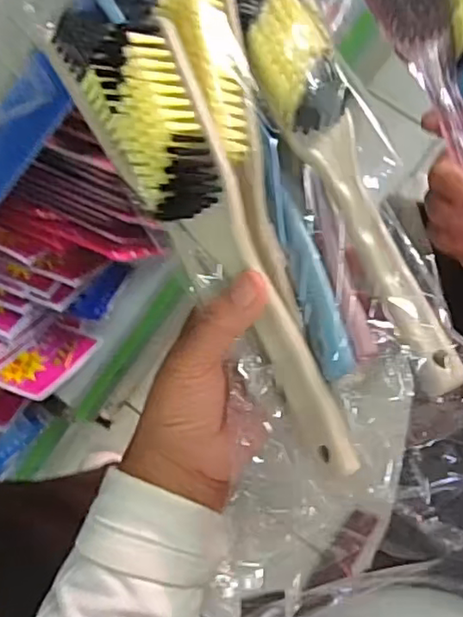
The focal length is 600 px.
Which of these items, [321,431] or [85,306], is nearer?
[321,431]

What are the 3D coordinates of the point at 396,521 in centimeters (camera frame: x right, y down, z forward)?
(8.0, 10.3, 28.2)

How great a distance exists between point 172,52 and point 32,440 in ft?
2.00

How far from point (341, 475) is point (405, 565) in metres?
0.05

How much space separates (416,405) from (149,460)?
14.4 cm

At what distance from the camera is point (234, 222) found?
11.03 inches

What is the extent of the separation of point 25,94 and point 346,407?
33.2cm

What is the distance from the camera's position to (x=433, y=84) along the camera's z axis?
33.9 cm

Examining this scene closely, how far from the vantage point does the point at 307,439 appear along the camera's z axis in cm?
29.3

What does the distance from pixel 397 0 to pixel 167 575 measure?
0.33 m

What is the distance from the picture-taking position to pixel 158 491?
326 millimetres

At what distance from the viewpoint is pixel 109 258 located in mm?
712

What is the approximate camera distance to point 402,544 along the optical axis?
28.0cm

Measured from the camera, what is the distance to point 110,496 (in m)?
0.33

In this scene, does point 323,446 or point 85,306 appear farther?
point 85,306

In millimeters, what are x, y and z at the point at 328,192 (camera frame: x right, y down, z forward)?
(50, -58, 298)

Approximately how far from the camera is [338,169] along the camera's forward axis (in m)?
0.30

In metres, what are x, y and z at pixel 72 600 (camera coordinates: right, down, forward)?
(-0.076, 0.144, 0.309)

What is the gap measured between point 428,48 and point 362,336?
0.18m

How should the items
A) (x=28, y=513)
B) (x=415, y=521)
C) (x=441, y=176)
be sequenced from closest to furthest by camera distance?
1. (x=415, y=521)
2. (x=441, y=176)
3. (x=28, y=513)

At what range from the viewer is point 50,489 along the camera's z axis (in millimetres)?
524

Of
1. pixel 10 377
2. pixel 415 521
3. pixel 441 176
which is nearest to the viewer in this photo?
pixel 415 521
